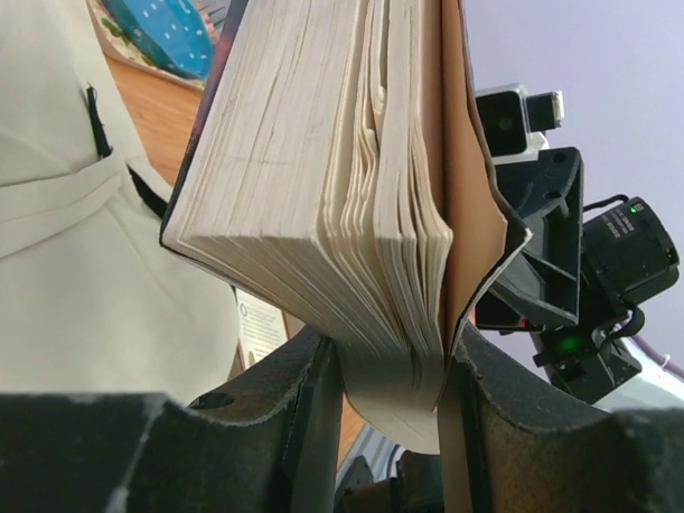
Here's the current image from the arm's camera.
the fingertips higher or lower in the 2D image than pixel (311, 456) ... Higher.
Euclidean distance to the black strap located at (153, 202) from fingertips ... 0.33 metres.
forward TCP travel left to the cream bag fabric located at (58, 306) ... 0.07 metres.
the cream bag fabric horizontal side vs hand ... Left.
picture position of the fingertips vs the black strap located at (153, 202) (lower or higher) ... Lower.
